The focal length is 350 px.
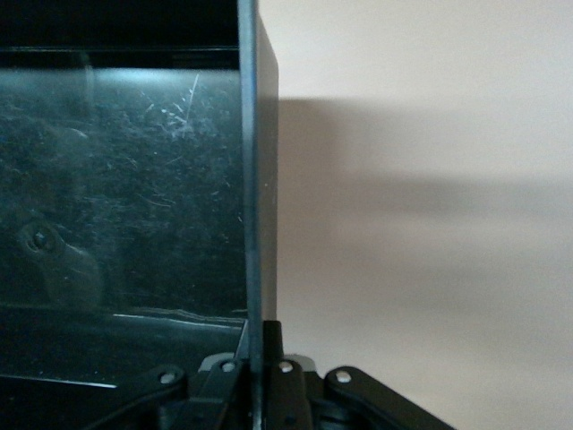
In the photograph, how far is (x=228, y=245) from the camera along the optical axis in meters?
0.22

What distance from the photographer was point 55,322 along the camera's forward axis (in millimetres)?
247

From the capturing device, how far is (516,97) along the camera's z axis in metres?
0.26

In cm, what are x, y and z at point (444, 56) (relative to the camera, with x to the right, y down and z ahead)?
(11.8, -12.1, 26.1)

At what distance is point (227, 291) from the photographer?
0.750ft

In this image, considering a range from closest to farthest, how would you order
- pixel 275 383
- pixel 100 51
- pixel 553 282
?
pixel 275 383, pixel 100 51, pixel 553 282

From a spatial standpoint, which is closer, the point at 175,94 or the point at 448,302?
the point at 175,94

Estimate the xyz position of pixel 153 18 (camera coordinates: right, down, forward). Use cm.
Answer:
(-6.2, -9.0, 15.7)

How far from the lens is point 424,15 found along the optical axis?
0.843 feet

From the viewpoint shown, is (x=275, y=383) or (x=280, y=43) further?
(x=280, y=43)

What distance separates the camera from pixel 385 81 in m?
0.27

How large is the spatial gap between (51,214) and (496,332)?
368 mm

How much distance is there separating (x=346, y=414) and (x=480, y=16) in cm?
28.1

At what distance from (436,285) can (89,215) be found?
0.922ft

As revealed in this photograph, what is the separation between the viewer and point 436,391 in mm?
331

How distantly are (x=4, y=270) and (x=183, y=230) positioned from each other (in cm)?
13.9

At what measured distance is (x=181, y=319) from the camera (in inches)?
9.34

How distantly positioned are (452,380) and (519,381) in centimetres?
5.7

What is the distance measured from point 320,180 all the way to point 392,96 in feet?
0.29

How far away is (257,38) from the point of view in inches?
3.54

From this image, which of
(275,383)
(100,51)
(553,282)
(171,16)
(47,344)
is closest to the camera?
(275,383)

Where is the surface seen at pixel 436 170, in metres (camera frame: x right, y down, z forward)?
(0.121, -0.037, 0.283)
